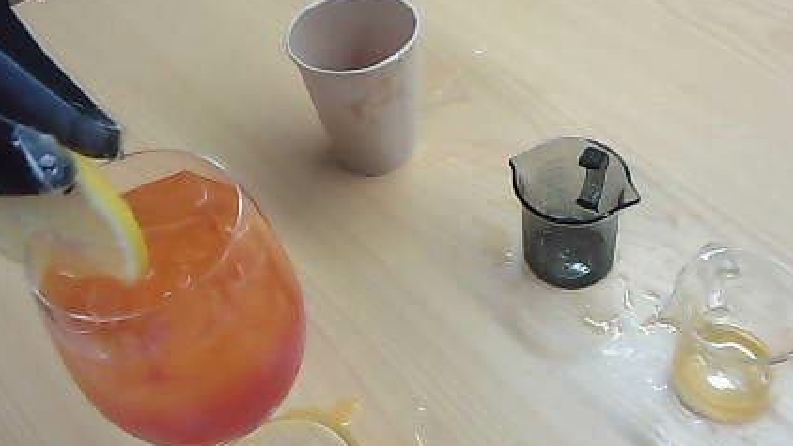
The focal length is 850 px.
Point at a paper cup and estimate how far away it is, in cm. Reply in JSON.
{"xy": [350, 42], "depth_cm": 51.3}
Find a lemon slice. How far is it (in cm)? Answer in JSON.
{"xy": [87, 221], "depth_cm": 24.0}
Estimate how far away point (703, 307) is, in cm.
44.2
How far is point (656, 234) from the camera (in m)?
0.477
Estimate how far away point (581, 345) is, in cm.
43.5
